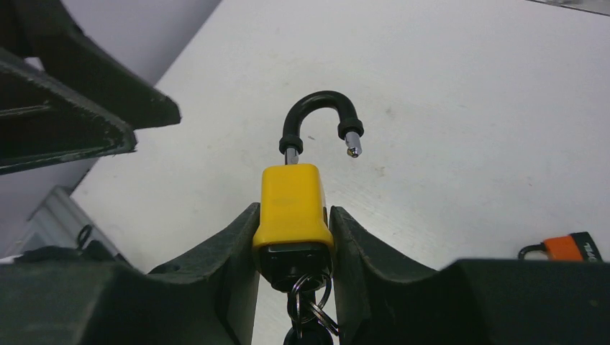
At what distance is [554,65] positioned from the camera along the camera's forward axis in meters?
0.430

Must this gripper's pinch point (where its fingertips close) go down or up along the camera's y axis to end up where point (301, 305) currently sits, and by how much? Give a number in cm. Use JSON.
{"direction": "down", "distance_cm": 2.7}

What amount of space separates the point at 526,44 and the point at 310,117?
339mm

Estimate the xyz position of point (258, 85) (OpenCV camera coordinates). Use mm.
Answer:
(-82, -161, 584)

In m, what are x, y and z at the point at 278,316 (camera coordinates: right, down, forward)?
(-0.034, 0.199, 0.428)

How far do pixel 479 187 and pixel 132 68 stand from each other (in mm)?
689

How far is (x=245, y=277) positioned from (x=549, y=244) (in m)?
0.391

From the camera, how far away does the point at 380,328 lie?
0.061 m

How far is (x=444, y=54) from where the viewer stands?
19.26 inches

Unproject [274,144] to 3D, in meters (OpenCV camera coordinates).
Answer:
(-0.048, -0.047, 0.528)

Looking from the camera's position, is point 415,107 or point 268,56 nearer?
point 415,107

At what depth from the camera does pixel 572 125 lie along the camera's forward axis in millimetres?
398

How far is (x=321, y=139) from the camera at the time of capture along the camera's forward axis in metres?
0.502

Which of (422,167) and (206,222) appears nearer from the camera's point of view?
(422,167)

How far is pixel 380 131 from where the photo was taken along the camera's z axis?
1.565 ft

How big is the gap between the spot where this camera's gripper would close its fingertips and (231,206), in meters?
0.380

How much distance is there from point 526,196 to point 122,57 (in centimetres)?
74.3

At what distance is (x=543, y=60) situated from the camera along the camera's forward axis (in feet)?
1.438

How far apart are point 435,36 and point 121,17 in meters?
0.581

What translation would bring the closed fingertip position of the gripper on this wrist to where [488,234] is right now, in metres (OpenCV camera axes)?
(0.234, 0.060, 0.235)

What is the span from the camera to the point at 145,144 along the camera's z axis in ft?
2.047

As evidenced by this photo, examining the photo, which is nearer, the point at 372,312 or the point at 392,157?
the point at 372,312

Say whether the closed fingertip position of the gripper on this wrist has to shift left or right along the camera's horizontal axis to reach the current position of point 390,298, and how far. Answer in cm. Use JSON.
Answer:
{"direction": "right", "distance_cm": 1.8}

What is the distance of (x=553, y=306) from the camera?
0.102 feet

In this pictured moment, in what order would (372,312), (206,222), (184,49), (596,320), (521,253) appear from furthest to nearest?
(184,49), (206,222), (521,253), (372,312), (596,320)

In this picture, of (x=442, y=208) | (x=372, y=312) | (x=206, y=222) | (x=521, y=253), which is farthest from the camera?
(x=206, y=222)

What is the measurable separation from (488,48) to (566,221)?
27.0 centimetres
